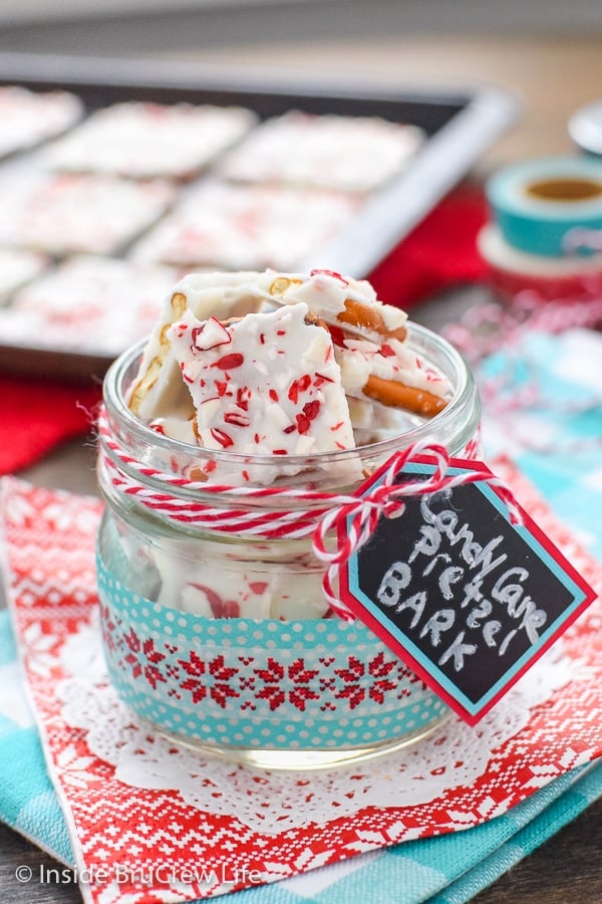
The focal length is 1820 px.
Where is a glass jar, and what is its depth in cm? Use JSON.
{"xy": [251, 595], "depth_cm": 37.4}
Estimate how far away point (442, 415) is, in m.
0.37
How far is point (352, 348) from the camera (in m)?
0.38
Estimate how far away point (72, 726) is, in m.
0.41
